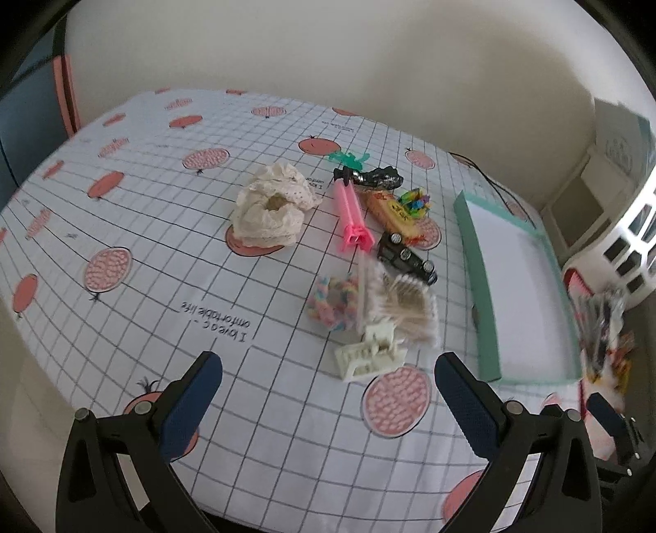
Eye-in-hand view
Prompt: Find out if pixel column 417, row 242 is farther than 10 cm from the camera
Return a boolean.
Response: true

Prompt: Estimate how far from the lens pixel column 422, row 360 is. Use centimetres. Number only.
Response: 21.7

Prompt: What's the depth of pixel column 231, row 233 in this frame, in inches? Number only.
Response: 9.8

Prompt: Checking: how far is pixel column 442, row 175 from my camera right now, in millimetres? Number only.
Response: 416

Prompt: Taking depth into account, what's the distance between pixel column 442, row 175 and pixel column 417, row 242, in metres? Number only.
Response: 0.249

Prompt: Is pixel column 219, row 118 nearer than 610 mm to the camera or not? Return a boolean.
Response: true

